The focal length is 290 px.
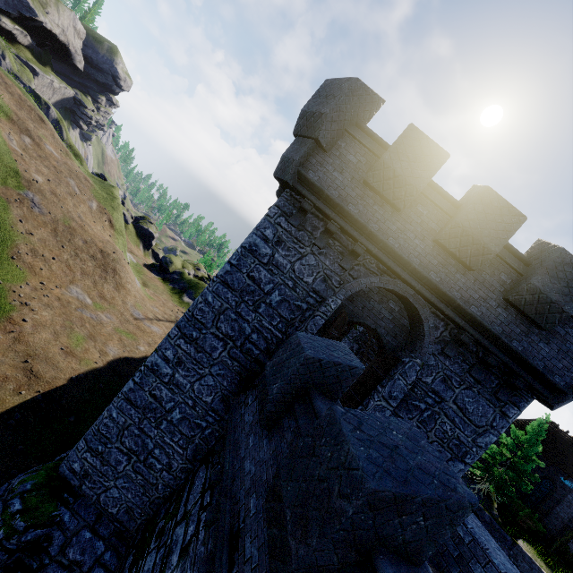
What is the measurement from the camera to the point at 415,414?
871 cm

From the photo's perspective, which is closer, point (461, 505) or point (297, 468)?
point (461, 505)

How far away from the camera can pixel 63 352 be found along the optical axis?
16.4 metres

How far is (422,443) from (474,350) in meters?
6.09

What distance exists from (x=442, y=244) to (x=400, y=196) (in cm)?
175

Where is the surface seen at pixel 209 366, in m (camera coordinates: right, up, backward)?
(-2.45, -2.53, -9.05)

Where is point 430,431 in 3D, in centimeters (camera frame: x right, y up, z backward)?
(437, -442, -870)

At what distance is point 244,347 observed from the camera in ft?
29.4

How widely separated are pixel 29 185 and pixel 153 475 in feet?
92.4

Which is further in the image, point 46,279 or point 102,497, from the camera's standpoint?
point 46,279

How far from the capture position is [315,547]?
2855 millimetres

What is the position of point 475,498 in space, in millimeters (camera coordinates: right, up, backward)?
(2033, -2273, -3076)

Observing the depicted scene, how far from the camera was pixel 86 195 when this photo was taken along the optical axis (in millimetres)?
32062

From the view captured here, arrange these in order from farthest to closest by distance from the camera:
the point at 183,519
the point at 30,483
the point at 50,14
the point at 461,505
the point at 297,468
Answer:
the point at 50,14 > the point at 30,483 > the point at 183,519 > the point at 297,468 > the point at 461,505

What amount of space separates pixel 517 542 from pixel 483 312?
87.5 ft

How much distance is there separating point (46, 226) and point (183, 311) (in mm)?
16191

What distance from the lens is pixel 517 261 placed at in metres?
7.95

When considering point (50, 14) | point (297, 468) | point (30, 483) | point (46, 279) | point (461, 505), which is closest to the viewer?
point (461, 505)

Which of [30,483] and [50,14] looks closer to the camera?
[30,483]

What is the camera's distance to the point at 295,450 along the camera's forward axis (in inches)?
158

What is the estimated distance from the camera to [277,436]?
5.61m

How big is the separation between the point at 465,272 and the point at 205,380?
27.4 ft

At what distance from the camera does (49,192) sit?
26719 millimetres
